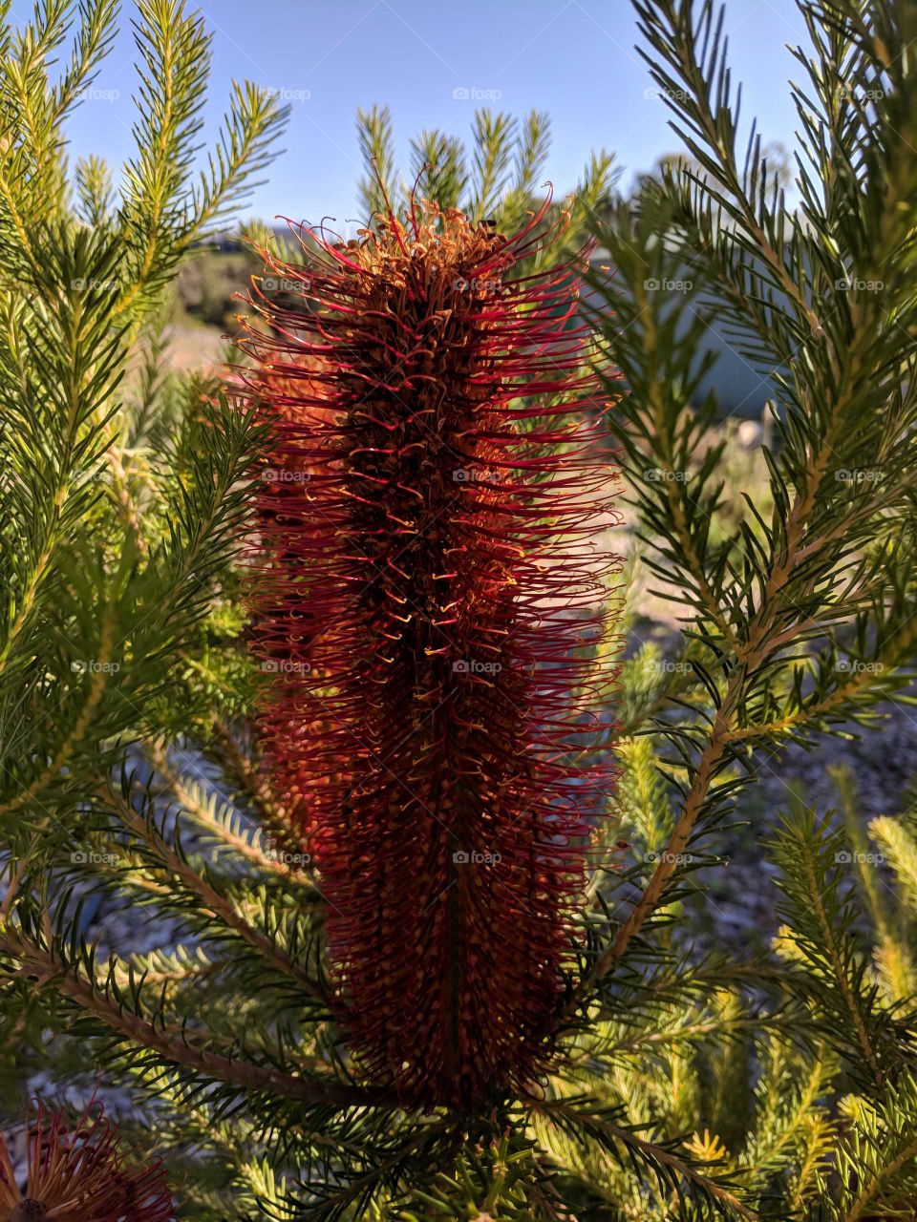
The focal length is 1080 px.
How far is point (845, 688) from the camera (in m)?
0.15
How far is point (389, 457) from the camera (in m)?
0.19
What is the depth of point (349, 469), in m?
0.19
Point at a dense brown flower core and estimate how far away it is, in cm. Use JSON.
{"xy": [435, 633], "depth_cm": 19.2}
